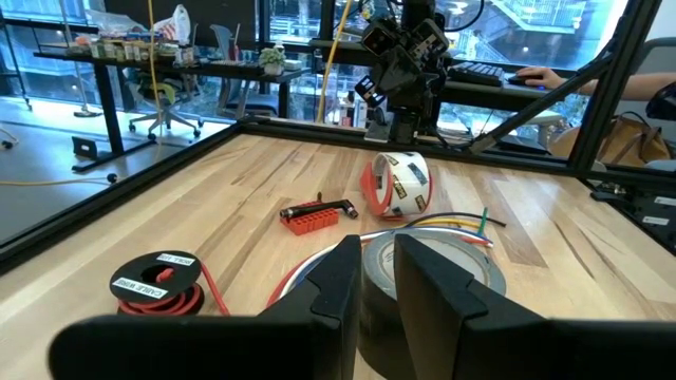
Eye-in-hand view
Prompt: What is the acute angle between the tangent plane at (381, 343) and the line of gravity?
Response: 1°

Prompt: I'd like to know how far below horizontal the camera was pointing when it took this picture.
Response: 26°

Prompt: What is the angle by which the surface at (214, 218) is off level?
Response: 0°

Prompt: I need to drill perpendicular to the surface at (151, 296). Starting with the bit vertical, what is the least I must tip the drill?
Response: 4°

